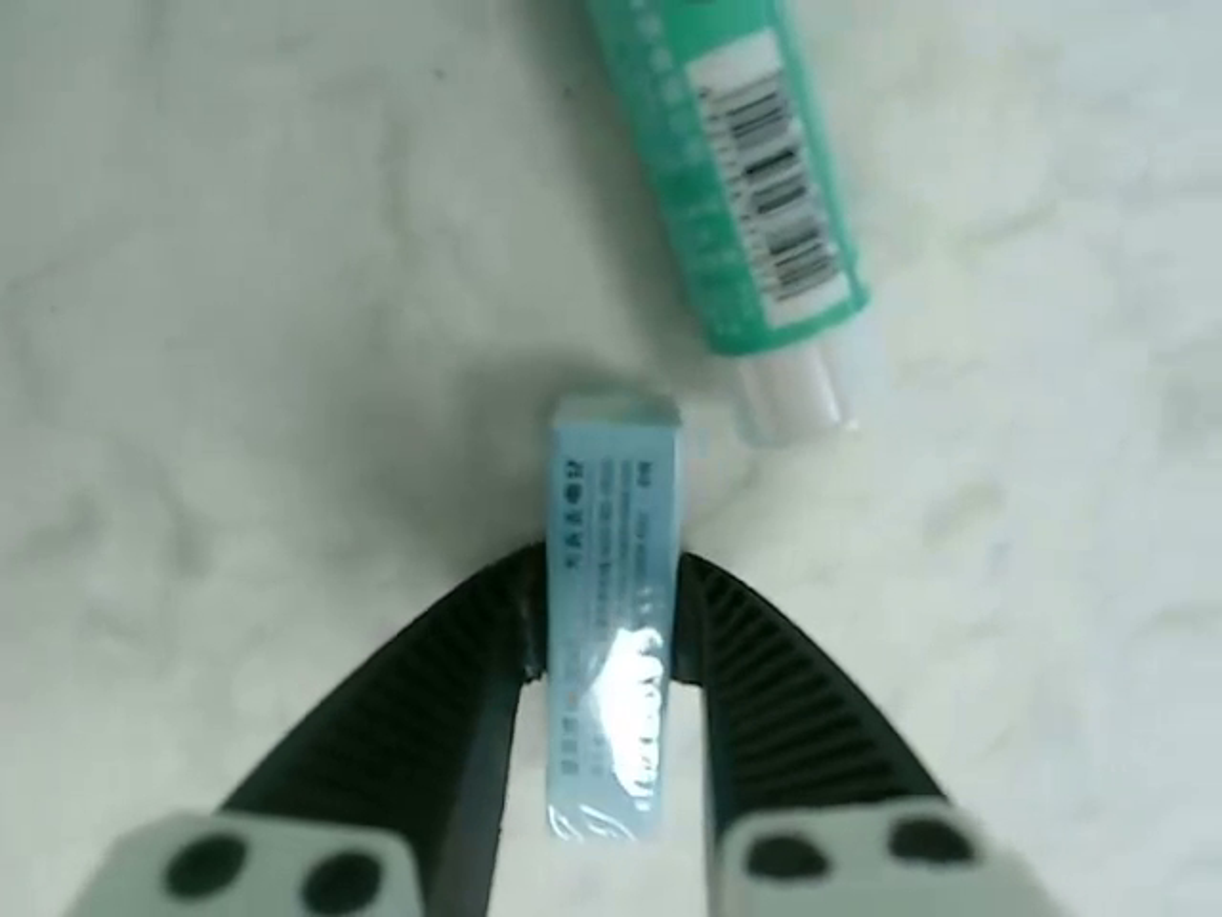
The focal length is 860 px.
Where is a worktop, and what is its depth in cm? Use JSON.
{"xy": [230, 287], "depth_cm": 11.0}
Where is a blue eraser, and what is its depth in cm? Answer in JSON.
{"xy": [611, 476], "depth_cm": 11.3}
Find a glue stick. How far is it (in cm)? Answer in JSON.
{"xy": [736, 172], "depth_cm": 10.1}
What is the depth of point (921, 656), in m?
0.13
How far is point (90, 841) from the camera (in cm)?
12.7
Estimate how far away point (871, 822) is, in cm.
7.2
